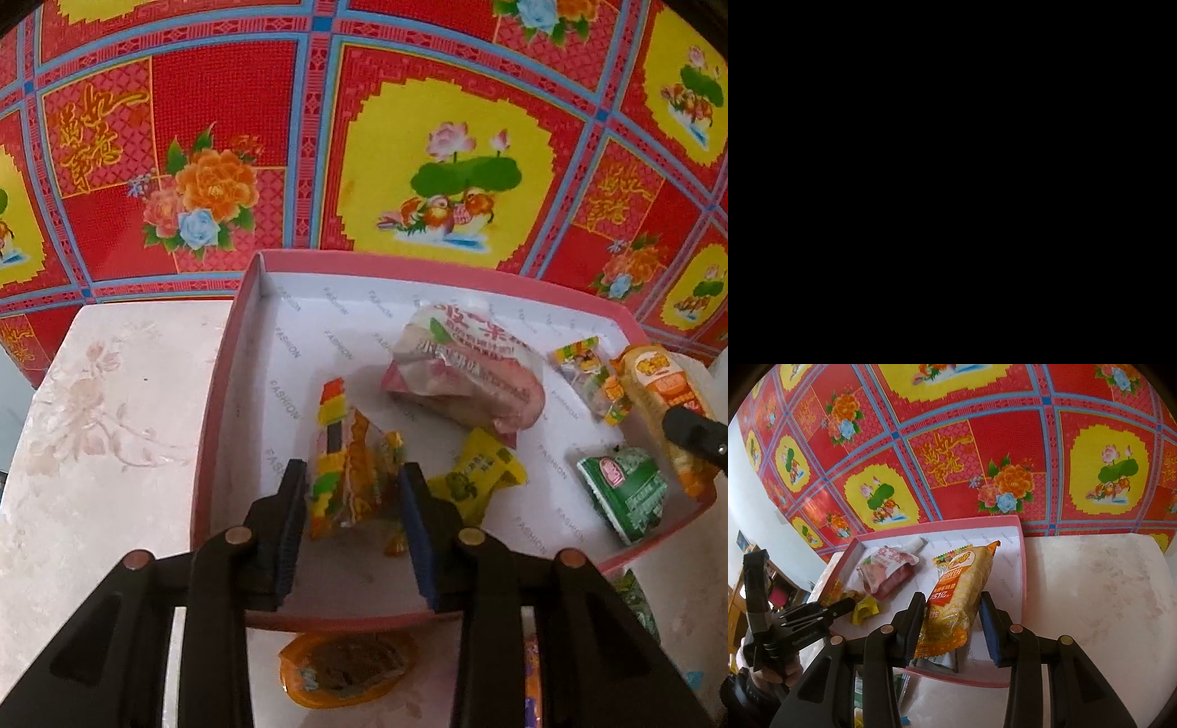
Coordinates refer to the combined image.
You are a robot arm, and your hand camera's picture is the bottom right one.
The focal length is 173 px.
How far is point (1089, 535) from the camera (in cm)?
17.4
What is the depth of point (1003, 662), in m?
0.062
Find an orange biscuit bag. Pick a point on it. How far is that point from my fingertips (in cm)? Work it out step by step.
Where the fingertips would meet: pixel (954, 599), depth ≈ 12.9 cm
Orange biscuit bag: pixel (963, 588), depth ≈ 10.8 cm
Ahead = object depth − fingertip depth = 10.8 − 12.9 = -2.1 cm
Right of the fingertips ≈ 0.6 cm
Down from the fingertips ≈ -1.3 cm
Total distance = √(ahead² + right² + down²) = √((-2.1)² + 0.6² + (-1.3)²) = 2.5 cm
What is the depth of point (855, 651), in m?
0.062
